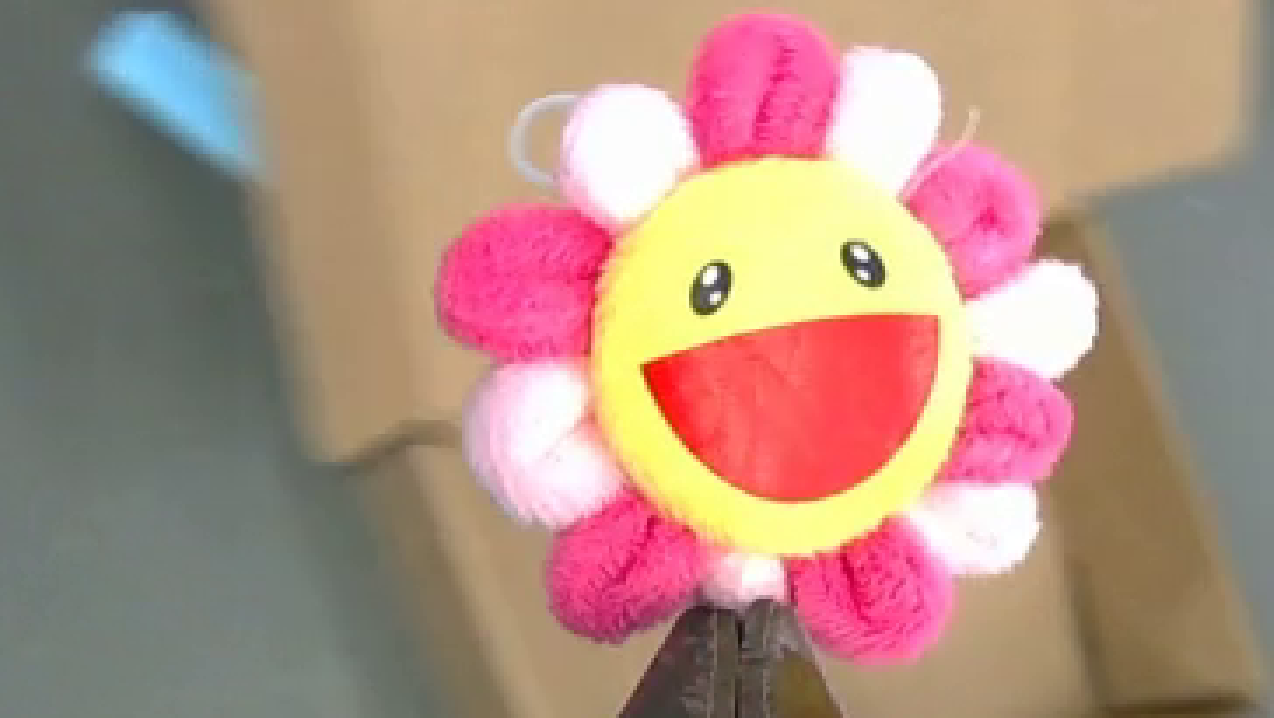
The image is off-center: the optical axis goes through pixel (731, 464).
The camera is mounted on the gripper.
In cm, what is the displacement from the camera's optical center to the plush flower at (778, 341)? Use the axes x forward, y left, z up. (13.3, -0.5, 1.2)
